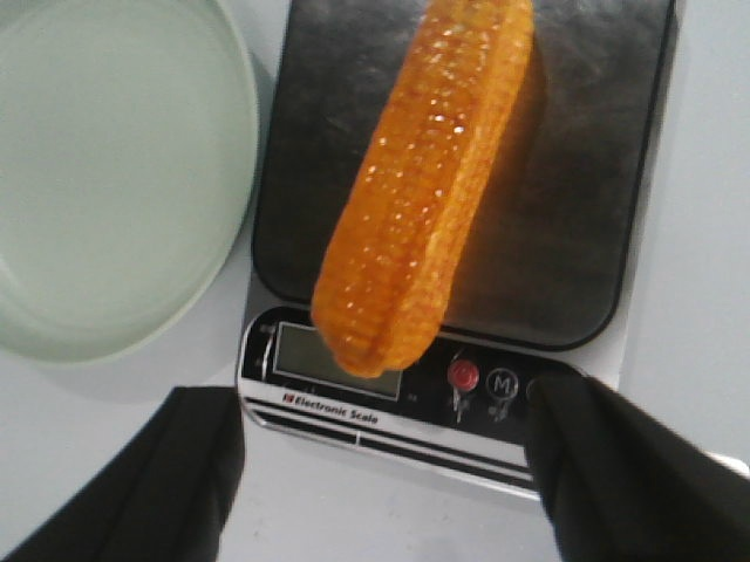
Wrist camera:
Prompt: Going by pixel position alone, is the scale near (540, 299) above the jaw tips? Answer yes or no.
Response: Yes.

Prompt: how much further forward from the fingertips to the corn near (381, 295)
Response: The corn: 60 mm.

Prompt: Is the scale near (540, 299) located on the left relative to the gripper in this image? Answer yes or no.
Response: no

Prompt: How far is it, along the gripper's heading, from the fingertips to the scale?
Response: 84 mm along the approach axis.

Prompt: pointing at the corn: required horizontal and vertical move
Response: 1 mm to the left and 3 mm up in the gripper's own frame.

